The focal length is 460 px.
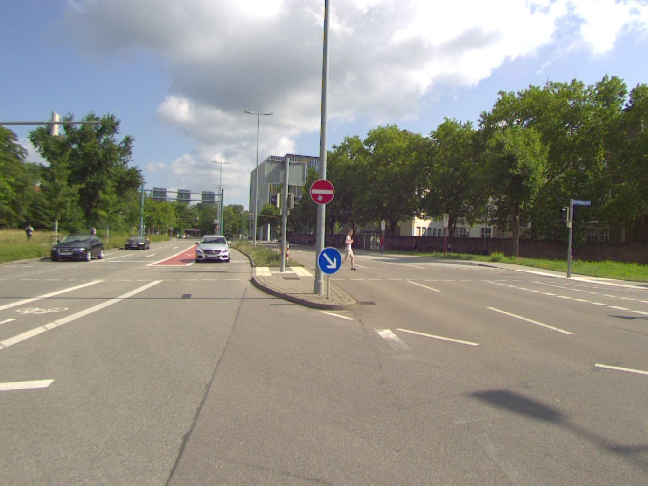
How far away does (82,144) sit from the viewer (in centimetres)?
6566

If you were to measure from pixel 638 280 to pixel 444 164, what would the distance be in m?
38.9

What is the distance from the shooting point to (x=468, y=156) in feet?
189

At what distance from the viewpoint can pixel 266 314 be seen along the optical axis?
28.8 feet

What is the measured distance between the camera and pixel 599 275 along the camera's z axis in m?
21.5

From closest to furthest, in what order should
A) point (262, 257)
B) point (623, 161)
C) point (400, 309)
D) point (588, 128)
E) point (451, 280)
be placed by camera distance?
point (400, 309) → point (451, 280) → point (262, 257) → point (623, 161) → point (588, 128)

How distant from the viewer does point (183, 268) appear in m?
20.6

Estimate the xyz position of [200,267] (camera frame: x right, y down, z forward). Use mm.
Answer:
(-5657, 1063, 21436)

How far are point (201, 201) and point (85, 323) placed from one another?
6035 centimetres

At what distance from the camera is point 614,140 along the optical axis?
139ft

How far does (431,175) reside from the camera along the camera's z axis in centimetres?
6365

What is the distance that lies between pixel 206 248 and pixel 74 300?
14306 mm

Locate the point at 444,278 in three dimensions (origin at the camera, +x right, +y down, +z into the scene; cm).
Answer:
(458, 128, 1745)

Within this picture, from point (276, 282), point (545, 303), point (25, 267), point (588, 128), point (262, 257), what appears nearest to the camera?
point (545, 303)

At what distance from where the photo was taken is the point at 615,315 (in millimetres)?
8982

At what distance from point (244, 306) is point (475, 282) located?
30.3ft

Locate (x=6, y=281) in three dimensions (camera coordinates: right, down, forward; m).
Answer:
(-9.75, 1.13, 14.48)

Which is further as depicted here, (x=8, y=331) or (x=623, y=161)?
(x=623, y=161)

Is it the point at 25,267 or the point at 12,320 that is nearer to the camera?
the point at 12,320

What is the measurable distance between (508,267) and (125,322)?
2079 cm

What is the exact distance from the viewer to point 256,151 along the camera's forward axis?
42.1 m

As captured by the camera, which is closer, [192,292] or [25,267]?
[192,292]

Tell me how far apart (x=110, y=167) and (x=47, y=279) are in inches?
2479
